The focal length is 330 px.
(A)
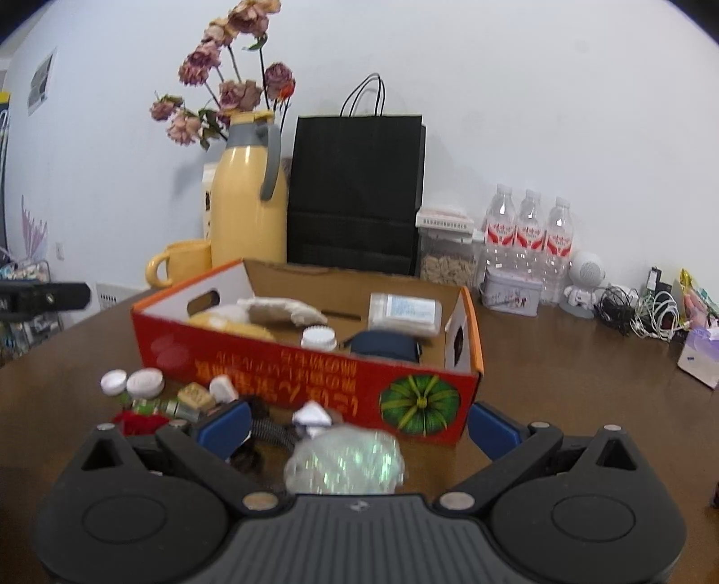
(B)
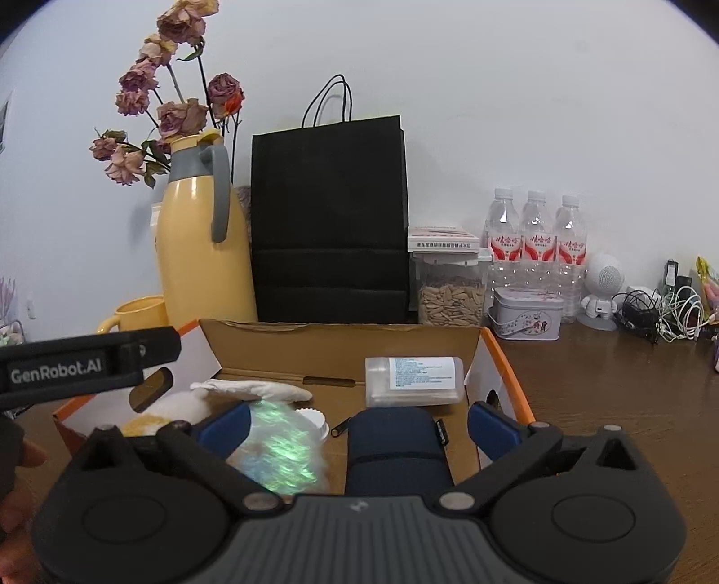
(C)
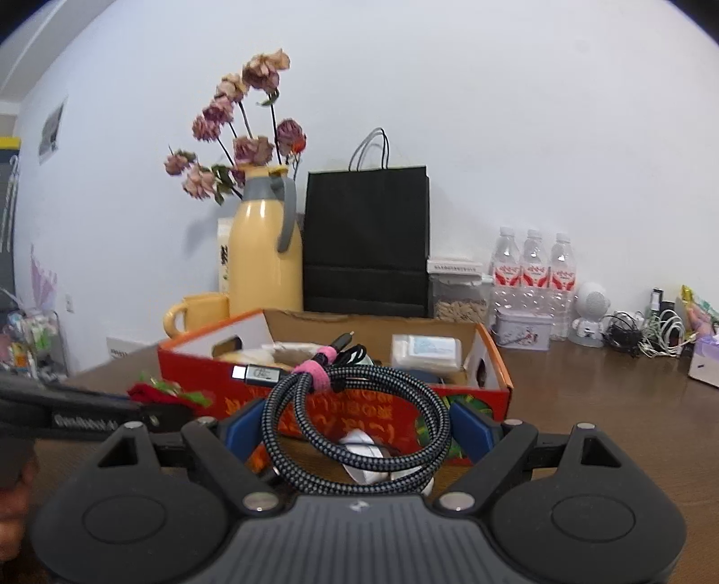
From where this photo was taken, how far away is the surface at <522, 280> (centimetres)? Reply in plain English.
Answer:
The range from the camera to the surface at <522, 280> is 62 centimeters.
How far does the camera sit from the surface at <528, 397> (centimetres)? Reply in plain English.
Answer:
The image puts the surface at <528, 397> at a depth of 37 centimeters.
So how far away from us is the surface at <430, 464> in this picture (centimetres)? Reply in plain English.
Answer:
The image puts the surface at <430, 464> at a depth of 11 centimeters.
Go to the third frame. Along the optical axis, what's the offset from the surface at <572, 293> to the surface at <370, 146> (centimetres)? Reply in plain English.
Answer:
The camera's distance to the surface at <370, 146> is greater than its distance to the surface at <572, 293> by 9 centimeters.
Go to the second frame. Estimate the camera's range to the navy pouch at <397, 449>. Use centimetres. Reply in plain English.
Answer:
Relative to the camera, the navy pouch at <397, 449> sits at a depth of 22 centimeters.
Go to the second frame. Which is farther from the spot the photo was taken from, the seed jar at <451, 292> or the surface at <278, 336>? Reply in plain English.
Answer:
Comparing how far the seed jar at <451, 292> and the surface at <278, 336> are from the camera, the farther is the seed jar at <451, 292>.
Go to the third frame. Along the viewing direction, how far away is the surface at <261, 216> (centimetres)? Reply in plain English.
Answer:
The estimated depth of the surface at <261, 216> from the camera is 54 centimeters.
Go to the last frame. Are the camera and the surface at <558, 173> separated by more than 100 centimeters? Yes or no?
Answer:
no
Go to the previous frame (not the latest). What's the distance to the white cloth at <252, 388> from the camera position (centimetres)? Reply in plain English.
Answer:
From the lens, the white cloth at <252, 388> is about 27 centimeters away.
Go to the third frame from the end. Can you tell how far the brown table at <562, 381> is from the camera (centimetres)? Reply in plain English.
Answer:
The distance between the lens and the brown table at <562, 381> is 35 centimeters.
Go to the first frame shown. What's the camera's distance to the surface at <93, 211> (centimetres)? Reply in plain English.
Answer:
The depth at the surface at <93, 211> is 94 centimeters.
